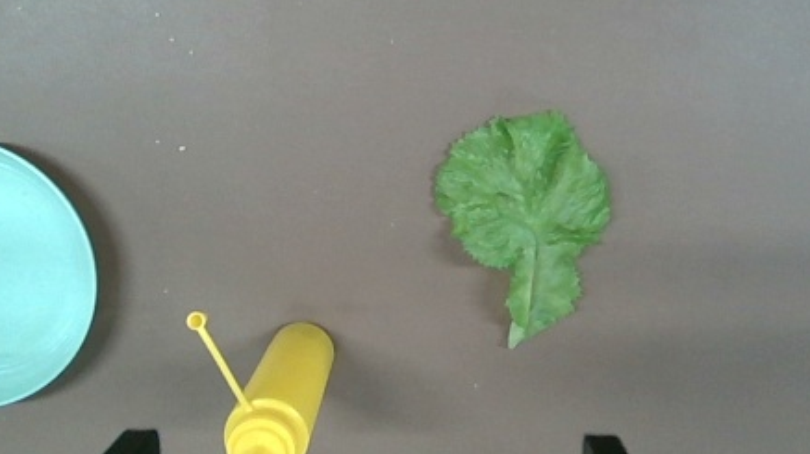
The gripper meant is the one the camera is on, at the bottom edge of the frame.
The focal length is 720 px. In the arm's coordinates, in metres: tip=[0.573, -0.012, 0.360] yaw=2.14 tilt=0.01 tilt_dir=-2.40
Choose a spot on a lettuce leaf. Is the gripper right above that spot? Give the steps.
Lettuce leaf: pixel (521, 195)
Spot straight below the gripper: (407, 221)
Gap right in the image ≈ 0.082 m
Gap up in the image ≈ 0.020 m
Image right, in the arm's axes = (cos(yaw), sin(yaw)) = (cos(2.14), sin(2.14)) = (-0.539, 0.842)
Image up, in the arm's axes = (-sin(yaw), cos(yaw)) = (-0.842, -0.539)
Move = gap right · image right + gap up · image up = 0.082 · (-0.539, 0.842) + 0.020 · (-0.842, -0.539) = (-0.061, 0.058) m
Goal = tip + move = (0.573, -0.012) + (-0.061, 0.058) = (0.512, 0.046) m
Length of the move = √((-0.061)² + 0.058²) = 0.084 m
Lined up (within 0.02 m)? 0.084 ≥ 0.02, so no
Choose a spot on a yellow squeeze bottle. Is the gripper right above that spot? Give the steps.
Yellow squeeze bottle: pixel (269, 423)
Spot straight below the gripper: (407, 221)
Gap right in the image ≈ -0.073 m
Gap up in the image ≈ -0.088 m
Image right, in the arm's axes = (cos(yaw), sin(yaw)) = (cos(2.14), sin(2.14)) = (-0.539, 0.842)
Image up, in the arm's axes = (-sin(yaw), cos(yaw)) = (-0.842, -0.539)
Move = gap right · image right + gap up · image up = -0.073 · (-0.539, 0.842) + (-0.088) · (-0.842, -0.539) = (0.113, -0.014) m
Goal = tip + move = (0.573, -0.012) + (0.113, -0.014) = (0.686, -0.026) m
Length of the move = √(0.113² + (-0.014)²) = 0.114 m
Lined up (within 0.02 m)? 0.114 ≥ 0.02, so no
